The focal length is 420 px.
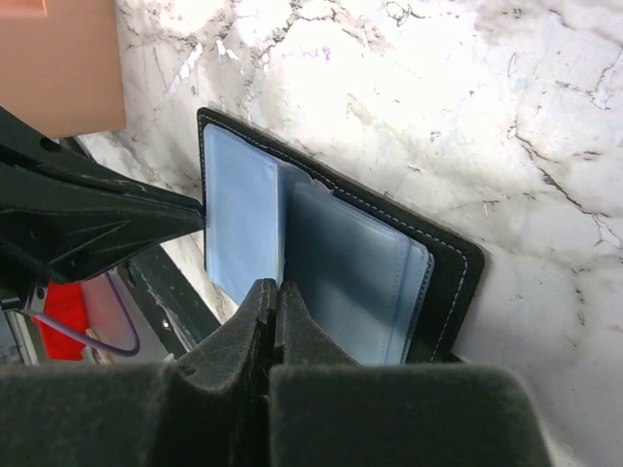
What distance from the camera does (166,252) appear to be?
329mm

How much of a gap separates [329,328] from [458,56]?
0.366 feet

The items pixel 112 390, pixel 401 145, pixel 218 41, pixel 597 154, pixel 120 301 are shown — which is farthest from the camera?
pixel 120 301

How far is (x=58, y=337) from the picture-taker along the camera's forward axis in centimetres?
72.2

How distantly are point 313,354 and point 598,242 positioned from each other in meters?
0.072

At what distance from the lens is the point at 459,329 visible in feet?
0.437

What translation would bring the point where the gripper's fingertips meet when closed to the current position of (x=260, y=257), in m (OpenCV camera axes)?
(-0.013, -0.009, 0.048)

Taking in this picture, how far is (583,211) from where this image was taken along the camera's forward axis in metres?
0.100

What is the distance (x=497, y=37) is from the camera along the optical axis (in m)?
0.103

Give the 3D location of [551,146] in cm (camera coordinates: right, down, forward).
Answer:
(5.6, -2.1, 10.1)

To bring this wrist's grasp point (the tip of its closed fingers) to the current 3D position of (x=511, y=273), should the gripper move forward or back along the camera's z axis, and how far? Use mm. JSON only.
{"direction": "back", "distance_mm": 31}

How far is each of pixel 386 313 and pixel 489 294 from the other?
0.036m

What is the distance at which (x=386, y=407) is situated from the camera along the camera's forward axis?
32 mm

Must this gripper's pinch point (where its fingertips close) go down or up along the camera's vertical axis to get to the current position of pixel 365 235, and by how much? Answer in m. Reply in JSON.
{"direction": "up", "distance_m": 0.019}

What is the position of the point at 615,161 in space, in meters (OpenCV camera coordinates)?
(0.065, -0.015, 0.093)

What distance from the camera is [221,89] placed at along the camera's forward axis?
0.202 meters

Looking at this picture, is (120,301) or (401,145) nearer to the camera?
(401,145)

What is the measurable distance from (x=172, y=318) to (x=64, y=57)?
21.5 cm

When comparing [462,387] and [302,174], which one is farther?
[302,174]

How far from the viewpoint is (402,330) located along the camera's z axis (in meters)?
0.144

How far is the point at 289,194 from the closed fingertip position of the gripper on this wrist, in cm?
4.3

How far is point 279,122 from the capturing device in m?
0.176

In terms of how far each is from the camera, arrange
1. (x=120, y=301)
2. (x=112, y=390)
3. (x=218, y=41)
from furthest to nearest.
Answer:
(x=120, y=301) > (x=218, y=41) > (x=112, y=390)

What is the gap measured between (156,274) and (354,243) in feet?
0.878

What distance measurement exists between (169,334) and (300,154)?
272 mm

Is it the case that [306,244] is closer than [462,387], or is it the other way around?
[462,387]

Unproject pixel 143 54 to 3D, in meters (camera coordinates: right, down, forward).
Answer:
(-0.106, -0.112, 0.261)
